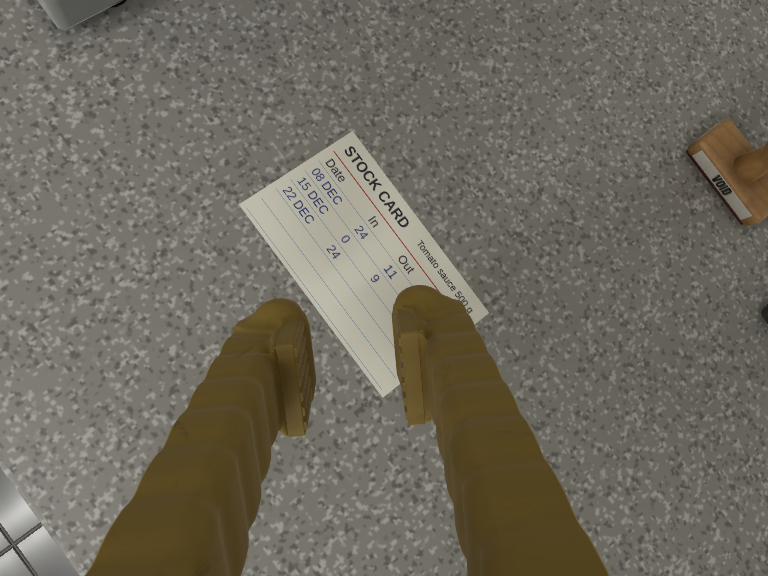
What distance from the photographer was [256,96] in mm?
339

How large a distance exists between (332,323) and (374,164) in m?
0.09

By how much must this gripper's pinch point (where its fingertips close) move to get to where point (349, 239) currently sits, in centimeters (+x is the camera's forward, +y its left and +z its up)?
(10.3, 0.7, 4.9)

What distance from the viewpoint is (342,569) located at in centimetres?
30.7

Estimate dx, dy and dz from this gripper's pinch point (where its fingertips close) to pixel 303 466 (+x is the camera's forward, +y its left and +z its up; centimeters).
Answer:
(7.9, 2.9, -6.7)

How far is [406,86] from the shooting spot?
0.36 meters

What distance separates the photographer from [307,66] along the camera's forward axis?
348 millimetres

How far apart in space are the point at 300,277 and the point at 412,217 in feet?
0.23

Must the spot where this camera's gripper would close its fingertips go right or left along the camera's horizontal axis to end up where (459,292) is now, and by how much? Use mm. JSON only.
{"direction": "right", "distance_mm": 53}

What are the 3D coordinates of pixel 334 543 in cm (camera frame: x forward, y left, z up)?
(30.8, 2.5, -12.7)

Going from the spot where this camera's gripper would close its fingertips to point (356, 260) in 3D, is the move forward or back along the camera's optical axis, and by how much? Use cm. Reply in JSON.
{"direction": "forward", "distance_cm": 10.2}

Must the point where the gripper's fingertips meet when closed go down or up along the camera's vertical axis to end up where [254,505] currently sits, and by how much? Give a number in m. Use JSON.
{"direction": "down", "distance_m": 0.030}

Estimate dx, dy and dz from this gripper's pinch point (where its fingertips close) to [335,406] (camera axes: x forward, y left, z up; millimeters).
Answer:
(87, 14, -38)

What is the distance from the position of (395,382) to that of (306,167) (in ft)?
0.41

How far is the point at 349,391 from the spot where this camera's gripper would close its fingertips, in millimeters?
96

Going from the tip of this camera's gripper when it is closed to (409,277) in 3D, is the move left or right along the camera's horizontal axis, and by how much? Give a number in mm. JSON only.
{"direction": "right", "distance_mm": 25}

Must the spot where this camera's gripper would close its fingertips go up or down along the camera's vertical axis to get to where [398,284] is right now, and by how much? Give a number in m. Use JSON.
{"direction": "up", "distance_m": 0.025}

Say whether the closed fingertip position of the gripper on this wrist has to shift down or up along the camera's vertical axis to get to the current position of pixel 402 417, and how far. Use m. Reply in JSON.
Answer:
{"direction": "down", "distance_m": 0.045}

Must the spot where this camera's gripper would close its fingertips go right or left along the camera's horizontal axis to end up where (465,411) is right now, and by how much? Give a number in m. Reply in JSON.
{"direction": "right", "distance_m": 0.030}

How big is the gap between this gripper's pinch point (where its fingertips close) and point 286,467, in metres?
0.11
